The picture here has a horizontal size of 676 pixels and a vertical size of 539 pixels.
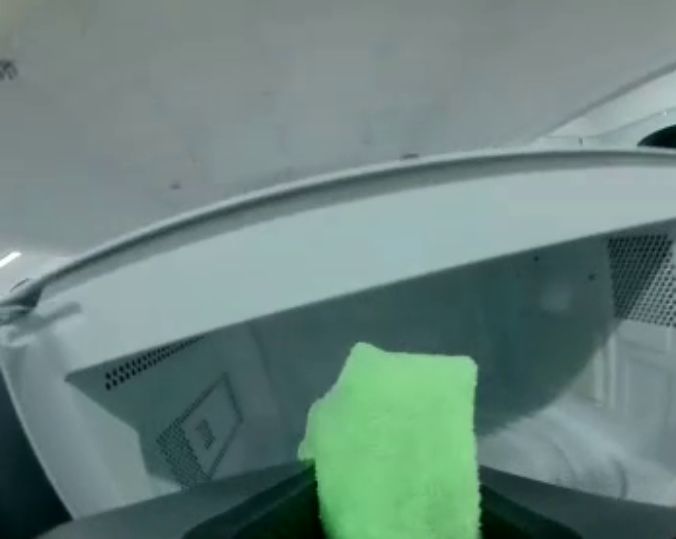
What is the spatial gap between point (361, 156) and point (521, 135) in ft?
8.395

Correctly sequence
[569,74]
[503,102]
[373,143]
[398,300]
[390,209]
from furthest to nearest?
[373,143] → [503,102] → [569,74] → [398,300] → [390,209]

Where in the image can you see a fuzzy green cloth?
[398,466]

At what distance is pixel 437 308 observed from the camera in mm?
343

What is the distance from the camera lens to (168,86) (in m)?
2.790

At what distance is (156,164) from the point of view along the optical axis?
12.343ft

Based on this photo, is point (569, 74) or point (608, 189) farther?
point (569, 74)

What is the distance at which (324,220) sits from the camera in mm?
76

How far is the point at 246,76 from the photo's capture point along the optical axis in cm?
302.4

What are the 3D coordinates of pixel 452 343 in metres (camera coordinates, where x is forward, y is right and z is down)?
(0.342, 0.144, 0.092)

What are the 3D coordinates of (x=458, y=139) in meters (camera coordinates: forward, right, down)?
(4.340, 1.871, -2.137)

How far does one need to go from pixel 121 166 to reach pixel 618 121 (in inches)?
272.16

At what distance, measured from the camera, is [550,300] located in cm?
21.7

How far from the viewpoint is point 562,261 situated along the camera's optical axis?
0.197 metres

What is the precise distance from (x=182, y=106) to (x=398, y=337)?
3.898m

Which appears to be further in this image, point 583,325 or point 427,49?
point 427,49

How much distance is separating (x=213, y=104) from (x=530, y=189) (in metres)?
4.037

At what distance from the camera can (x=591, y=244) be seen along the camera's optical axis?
165 millimetres
